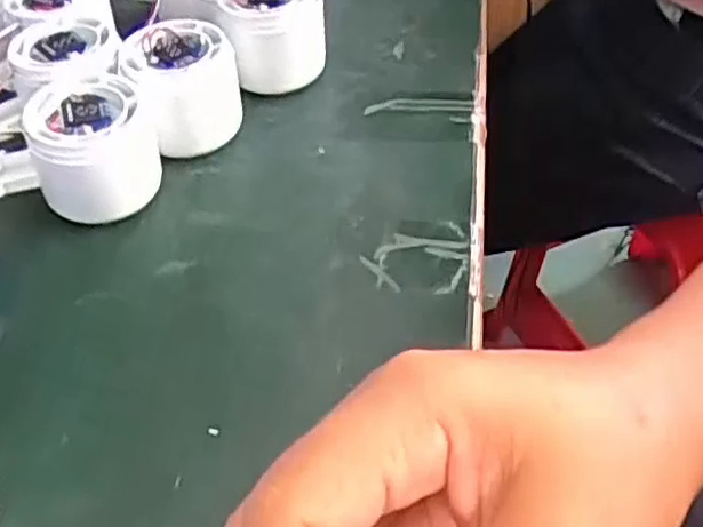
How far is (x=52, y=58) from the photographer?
388 millimetres

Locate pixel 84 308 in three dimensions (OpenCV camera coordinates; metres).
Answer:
(-0.113, 0.019, 0.334)

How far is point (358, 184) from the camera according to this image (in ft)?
1.291

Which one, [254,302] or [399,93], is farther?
[399,93]

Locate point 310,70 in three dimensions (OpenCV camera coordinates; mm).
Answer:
(-23, -108, 444)

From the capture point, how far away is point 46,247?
0.363 m

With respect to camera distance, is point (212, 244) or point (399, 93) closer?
point (212, 244)

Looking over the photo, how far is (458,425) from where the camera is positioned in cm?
17.8

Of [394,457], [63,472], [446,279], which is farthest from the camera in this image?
[446,279]

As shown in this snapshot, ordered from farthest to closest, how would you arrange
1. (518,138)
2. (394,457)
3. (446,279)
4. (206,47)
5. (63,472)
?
(518,138) > (206,47) > (446,279) > (63,472) > (394,457)

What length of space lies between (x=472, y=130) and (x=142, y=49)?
6.81 inches

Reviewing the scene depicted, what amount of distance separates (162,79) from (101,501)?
19.0cm

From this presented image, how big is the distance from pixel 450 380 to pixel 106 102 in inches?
9.75

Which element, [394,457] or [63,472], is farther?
[63,472]

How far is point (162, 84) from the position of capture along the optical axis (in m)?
0.369

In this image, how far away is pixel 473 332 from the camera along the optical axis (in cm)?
34.0

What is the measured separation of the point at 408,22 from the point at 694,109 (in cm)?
35.7

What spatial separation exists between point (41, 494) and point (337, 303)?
13.8 centimetres

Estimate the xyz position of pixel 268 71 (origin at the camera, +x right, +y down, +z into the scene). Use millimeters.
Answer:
(-45, -105, 430)

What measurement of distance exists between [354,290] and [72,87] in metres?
0.164

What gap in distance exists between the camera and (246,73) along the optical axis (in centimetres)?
42.8

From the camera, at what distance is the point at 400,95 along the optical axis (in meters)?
0.439

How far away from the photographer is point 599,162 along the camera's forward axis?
0.760 meters
